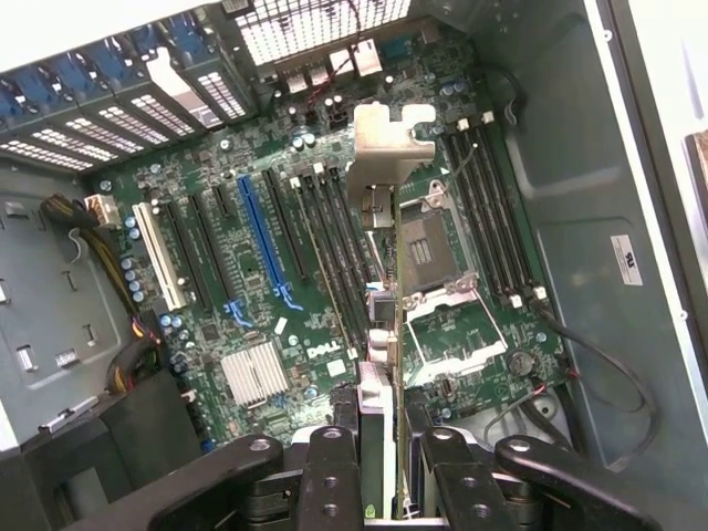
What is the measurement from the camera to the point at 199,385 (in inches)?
13.88

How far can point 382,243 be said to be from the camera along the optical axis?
34.6cm

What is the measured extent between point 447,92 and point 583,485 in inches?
12.46

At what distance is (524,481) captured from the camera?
0.097 meters

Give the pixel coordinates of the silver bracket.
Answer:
[387, 145]

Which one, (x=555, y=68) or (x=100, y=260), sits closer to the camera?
(x=555, y=68)

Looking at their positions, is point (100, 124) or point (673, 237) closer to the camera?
point (673, 237)

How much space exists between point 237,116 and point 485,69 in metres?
0.196

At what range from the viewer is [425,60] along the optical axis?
34.2 centimetres

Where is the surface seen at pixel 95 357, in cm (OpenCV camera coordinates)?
(-17.2, 5.8, 28.8)

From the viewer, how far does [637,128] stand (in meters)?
0.203

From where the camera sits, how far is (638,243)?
0.764ft

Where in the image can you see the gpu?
(382, 333)

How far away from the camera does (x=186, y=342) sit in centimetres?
35.0

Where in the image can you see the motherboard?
(267, 321)

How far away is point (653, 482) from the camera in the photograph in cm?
29.5

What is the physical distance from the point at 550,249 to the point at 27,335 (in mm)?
351

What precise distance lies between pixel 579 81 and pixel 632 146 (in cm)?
5.6

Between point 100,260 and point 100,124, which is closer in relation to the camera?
point 100,124

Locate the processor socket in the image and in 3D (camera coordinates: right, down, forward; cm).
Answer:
(426, 249), at (5.9, -1.7, 35.0)

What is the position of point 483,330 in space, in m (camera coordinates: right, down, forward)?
(0.108, 0.049, 0.358)
